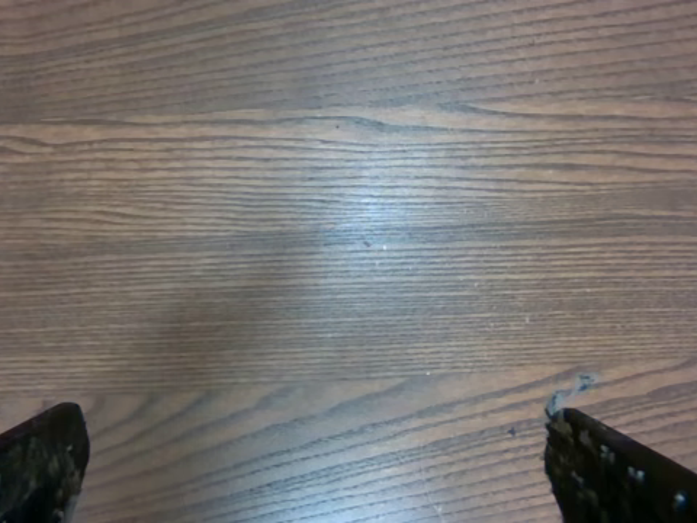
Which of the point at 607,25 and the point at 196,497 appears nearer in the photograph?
the point at 196,497

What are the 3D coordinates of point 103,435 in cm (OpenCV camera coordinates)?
(-14.4, 10.2, 26.8)

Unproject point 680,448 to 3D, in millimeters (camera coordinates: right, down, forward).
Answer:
(207, 117, 305)

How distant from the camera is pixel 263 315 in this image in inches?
10.94

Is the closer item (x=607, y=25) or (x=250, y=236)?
(x=250, y=236)

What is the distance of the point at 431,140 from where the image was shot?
11.36 inches

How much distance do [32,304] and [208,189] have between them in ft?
0.403

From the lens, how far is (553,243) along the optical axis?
296mm

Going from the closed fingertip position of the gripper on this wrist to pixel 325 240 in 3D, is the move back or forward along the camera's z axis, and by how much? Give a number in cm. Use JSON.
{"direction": "forward", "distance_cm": 18.7}

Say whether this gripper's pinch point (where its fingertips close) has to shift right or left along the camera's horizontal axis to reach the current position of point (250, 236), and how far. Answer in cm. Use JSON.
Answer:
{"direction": "left", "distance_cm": 5.2}

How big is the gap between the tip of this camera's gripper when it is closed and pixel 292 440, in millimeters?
201

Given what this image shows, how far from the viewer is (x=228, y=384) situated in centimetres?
27.6

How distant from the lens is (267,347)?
0.913 ft

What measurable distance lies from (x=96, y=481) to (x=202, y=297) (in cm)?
12.6

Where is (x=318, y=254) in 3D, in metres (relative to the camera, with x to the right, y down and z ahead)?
(-0.018, -0.004, 0.281)

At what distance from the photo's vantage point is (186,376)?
0.273m

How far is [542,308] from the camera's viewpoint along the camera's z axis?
295 mm

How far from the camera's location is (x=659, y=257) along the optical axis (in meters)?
0.303

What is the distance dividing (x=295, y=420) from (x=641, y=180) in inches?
10.19

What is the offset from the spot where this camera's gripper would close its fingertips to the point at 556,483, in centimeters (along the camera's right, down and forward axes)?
(4.8, 1.0, 0.0)

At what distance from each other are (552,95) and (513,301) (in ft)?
0.423

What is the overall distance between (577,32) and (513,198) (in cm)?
11.1

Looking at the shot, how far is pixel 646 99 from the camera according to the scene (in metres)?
0.303

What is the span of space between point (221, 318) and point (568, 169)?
0.230 m

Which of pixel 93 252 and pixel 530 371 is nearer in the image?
pixel 93 252
